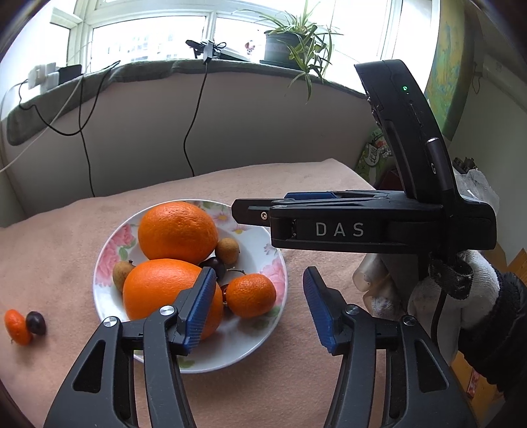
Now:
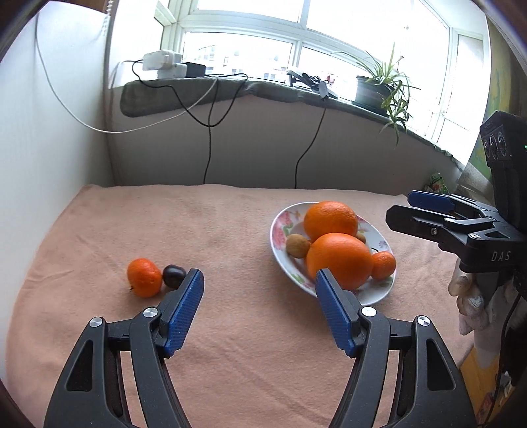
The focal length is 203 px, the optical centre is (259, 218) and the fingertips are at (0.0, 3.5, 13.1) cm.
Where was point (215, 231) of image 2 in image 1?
[67, 263]
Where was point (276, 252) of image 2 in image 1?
[97, 290]
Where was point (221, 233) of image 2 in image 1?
[72, 265]
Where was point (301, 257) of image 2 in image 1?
[122, 294]
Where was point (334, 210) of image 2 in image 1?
[157, 220]
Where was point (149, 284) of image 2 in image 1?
[17, 335]
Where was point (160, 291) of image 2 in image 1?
[33, 338]
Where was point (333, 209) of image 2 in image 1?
[155, 220]
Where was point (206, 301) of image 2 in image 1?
[60, 348]
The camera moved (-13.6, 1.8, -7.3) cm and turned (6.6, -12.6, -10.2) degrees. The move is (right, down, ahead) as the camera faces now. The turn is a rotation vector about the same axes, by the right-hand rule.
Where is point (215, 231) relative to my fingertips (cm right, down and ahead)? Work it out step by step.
In image 1: (67, 263)
Lens distortion: too large to triangulate
Depth: about 26.7 cm
Right of the camera = (x - centre x) * depth / focal length = (215 - 259) * 26.7 / 203 = -5.8 cm
Down from the camera = (y - centre y) * depth / focal length = (231 - 218) * 26.7 / 203 = 1.7 cm
From the fingertips = (right, down, depth) - fingertips = (-5.8, 1.7, 26.7) - (0.0, 3.5, 13.1) = (-5.8, -1.8, 13.6) cm
Is that point where the fingertips would close? no
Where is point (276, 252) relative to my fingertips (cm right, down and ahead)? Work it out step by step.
In image 1: (97, 290)
Lens distortion: too large to triangulate
Depth: about 21.7 cm
Right of the camera = (x - centre x) * depth / focal length = (276 - 259) * 21.7 / 203 = 1.8 cm
Down from the camera = (y - centre y) * depth / focal length = (252 - 218) * 21.7 / 203 = 3.6 cm
From the fingertips = (right, down, depth) - fingertips = (1.8, 3.6, 21.7) - (0.0, 3.5, 13.1) = (1.8, 0.1, 8.6) cm
Is that point where the fingertips would close? no
